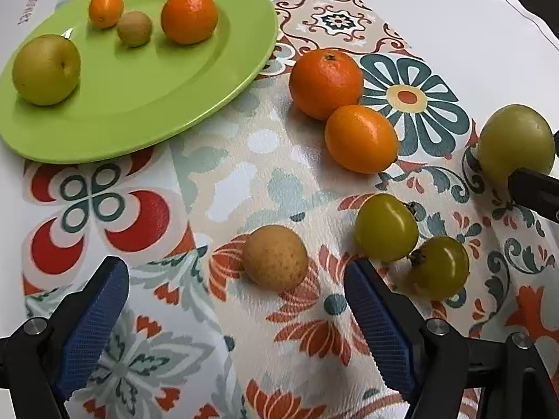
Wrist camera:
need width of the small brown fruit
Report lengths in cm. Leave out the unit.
2.7

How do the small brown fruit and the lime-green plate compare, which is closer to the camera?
small brown fruit

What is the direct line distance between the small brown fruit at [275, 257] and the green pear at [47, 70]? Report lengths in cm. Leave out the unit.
17.0

